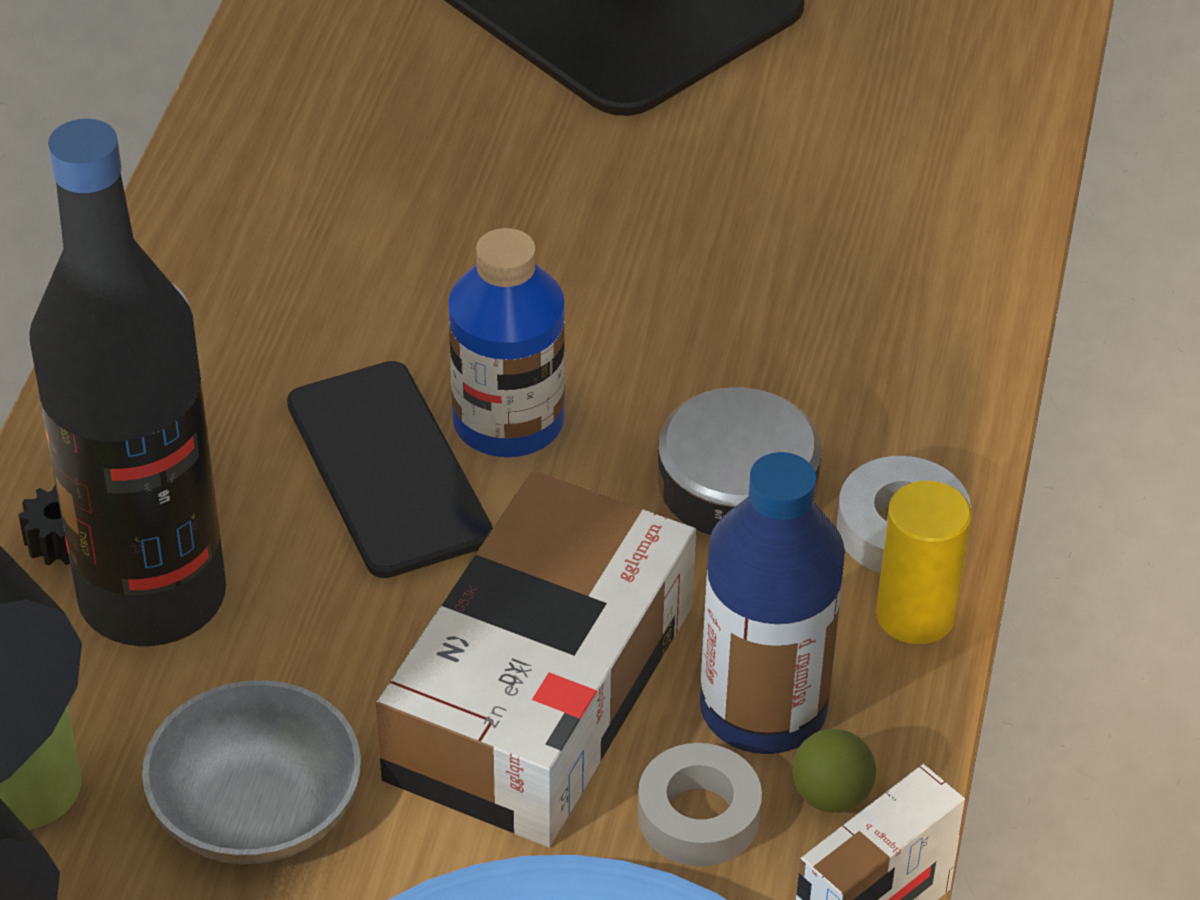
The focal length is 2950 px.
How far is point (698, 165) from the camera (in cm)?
173.3
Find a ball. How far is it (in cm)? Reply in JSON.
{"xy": [834, 770], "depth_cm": 138.6}
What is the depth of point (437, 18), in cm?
182.3
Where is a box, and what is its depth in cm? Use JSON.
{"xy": [890, 846], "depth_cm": 131.1}
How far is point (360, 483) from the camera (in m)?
1.545
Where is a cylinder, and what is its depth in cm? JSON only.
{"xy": [923, 561], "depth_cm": 143.8}
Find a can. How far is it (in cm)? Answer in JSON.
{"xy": [726, 450], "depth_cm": 152.8}
